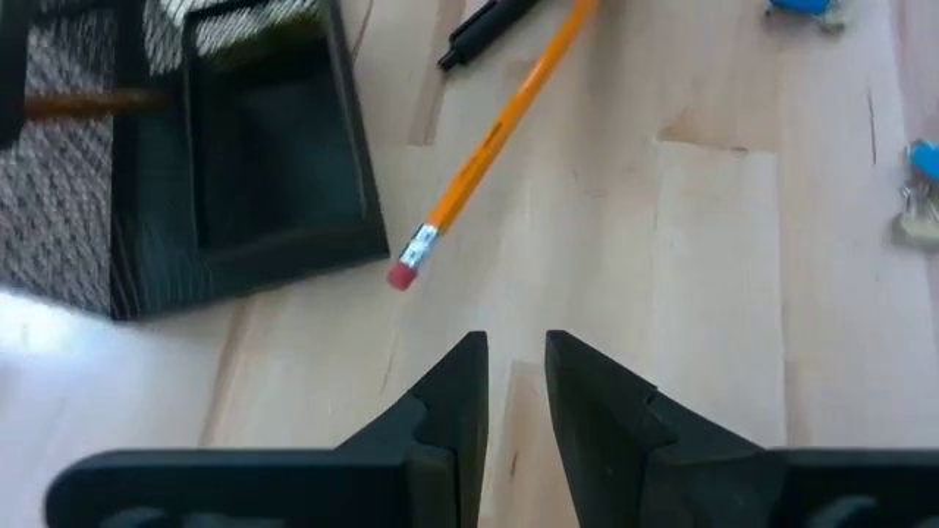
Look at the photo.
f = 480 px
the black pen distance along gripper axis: 124 mm
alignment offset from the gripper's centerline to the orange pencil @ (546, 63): right 19 mm, up 68 mm
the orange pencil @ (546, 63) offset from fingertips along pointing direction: 111 mm
